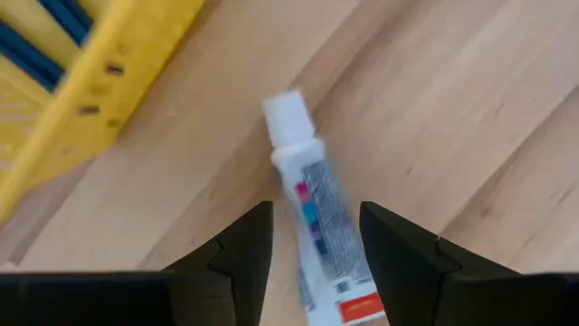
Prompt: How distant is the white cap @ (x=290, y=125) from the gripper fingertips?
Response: The distance from the fingertips to the white cap @ (x=290, y=125) is 1.4 inches.

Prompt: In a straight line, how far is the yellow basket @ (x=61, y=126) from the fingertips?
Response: The yellow basket @ (x=61, y=126) sits 3.3 inches from the gripper's fingertips.

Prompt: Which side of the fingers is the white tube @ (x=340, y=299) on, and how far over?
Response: The horizontal offset in the image from the tool tip to the white tube @ (x=340, y=299) is 0.4 inches to the right.

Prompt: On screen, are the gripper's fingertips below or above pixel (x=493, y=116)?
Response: The gripper's fingertips appear below pixel (x=493, y=116) in the frame.

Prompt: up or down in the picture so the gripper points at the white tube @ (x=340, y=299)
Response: In the wrist camera frame, the gripper points at the white tube @ (x=340, y=299) by going down.

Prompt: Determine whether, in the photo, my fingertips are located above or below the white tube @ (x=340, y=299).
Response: The fingertips appear above the white tube @ (x=340, y=299) in the photo.

